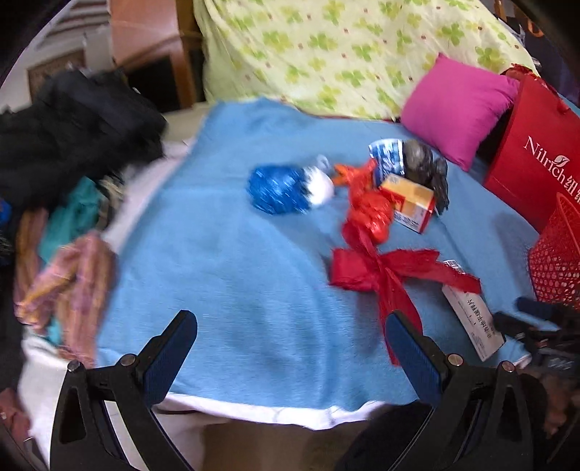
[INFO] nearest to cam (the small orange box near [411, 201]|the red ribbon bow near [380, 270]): The red ribbon bow
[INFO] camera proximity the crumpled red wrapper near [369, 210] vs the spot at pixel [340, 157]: The crumpled red wrapper near [369, 210]
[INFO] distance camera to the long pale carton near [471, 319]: 17.0 cm
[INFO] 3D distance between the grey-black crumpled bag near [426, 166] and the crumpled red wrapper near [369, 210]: 11.4 cm
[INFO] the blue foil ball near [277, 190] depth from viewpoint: 29.3 cm
